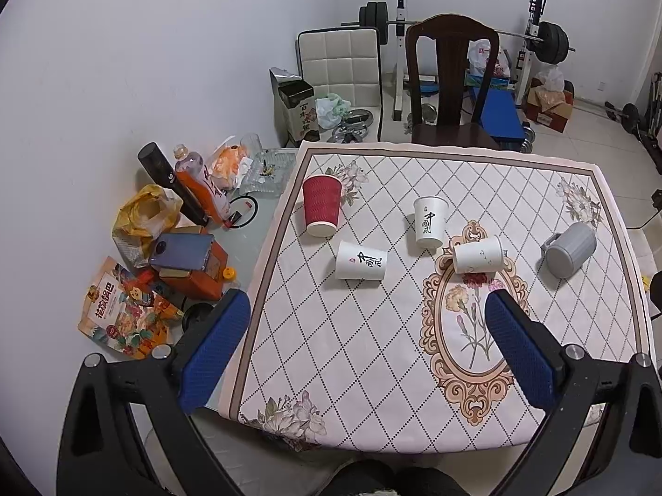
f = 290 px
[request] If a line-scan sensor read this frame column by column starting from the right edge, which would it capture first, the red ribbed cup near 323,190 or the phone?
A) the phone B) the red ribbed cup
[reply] B
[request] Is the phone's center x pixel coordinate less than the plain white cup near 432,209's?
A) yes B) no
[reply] A
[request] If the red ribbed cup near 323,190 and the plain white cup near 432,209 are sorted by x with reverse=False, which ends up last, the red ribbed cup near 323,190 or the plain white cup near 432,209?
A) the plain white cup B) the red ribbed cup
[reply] A
